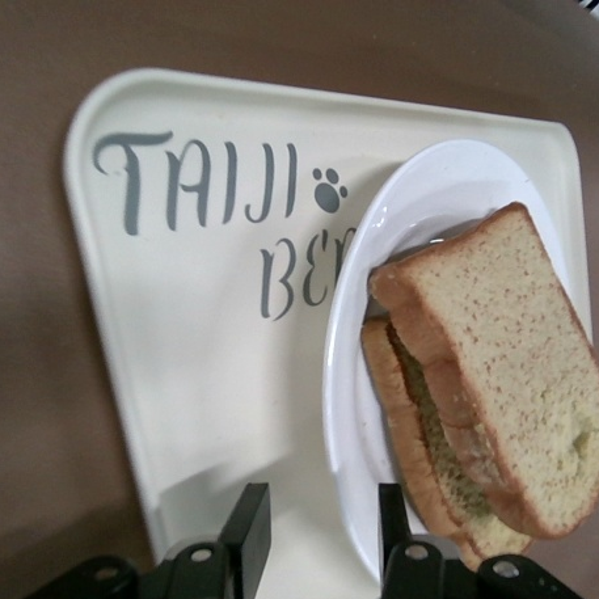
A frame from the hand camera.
> What's the lateral misalignment of the bread at (477,304) relative to the jaws? Report lengths in inches.
right 2.4 inches
> You're trying to reach the plate at (458,182). Move left or right?
right
> Determine if the tray at (222,193) is positioned left of the end effector. (Y/N)
Y
